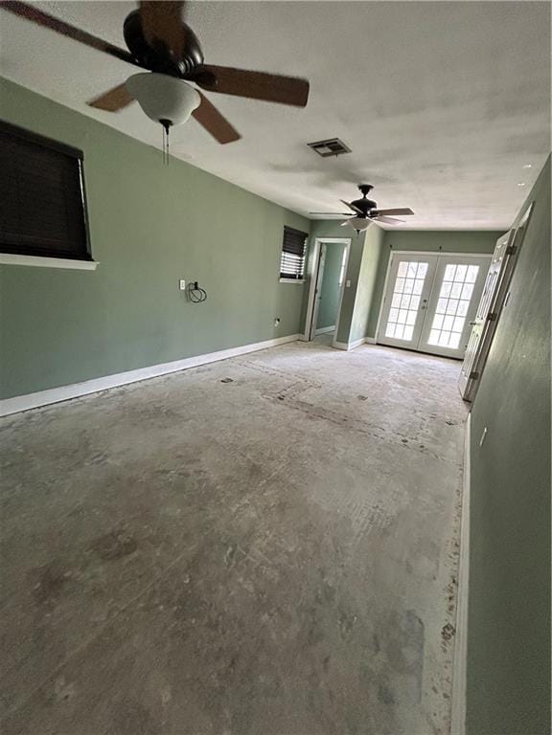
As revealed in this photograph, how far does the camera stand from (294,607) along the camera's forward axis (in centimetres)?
128

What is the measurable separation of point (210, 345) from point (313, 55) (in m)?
3.37

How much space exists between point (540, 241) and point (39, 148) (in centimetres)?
379

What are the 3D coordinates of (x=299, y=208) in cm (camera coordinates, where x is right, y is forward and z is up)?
(40, 512, 273)

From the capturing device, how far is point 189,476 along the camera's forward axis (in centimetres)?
201

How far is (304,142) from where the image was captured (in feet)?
8.41

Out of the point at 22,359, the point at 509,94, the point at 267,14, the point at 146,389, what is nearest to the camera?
the point at 267,14

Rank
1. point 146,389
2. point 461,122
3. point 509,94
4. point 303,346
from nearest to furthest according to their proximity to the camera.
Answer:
point 509,94, point 461,122, point 146,389, point 303,346

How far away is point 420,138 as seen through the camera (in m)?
2.31

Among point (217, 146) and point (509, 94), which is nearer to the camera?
point (509, 94)

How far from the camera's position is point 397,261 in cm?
631

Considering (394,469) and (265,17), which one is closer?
(265,17)

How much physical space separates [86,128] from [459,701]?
4.17 metres

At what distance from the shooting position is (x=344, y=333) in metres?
6.00

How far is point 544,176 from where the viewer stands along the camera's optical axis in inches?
96.3

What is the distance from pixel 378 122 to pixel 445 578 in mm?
2882

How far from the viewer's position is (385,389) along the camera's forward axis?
4012mm

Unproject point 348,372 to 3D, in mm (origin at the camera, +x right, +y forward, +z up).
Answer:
(1105, 4570, -81)

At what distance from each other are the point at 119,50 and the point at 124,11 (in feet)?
1.61

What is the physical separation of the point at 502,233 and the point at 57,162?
6457 millimetres

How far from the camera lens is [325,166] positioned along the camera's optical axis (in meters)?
3.04

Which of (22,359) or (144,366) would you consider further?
(144,366)

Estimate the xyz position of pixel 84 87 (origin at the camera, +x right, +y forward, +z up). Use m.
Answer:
(-1.36, 2.13, 1.99)
